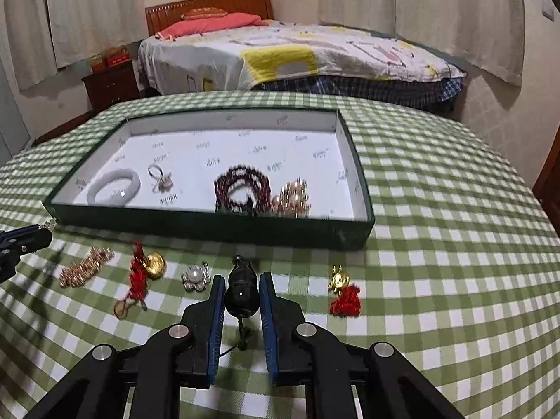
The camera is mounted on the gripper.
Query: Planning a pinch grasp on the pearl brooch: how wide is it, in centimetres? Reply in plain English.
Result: Probably around 2.2 centimeters.
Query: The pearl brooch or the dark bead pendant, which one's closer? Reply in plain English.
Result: The dark bead pendant is nearer.
